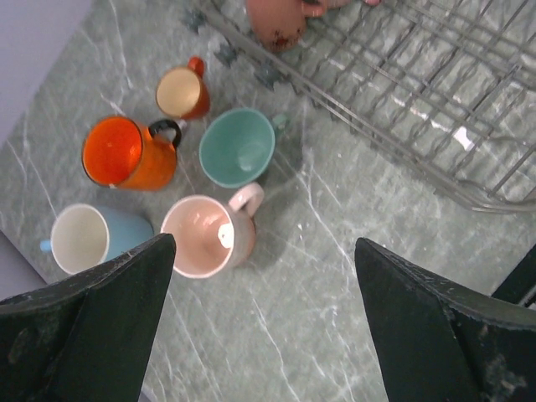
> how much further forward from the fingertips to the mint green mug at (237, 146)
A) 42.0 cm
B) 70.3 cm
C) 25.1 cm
C
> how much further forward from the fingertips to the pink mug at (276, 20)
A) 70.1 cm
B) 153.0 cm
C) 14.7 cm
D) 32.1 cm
D
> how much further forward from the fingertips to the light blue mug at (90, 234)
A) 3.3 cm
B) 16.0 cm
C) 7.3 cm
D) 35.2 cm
B
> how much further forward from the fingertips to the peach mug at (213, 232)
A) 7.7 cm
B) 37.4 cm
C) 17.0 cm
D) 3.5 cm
C
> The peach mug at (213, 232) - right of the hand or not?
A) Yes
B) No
B
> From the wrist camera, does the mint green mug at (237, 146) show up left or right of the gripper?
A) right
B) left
B
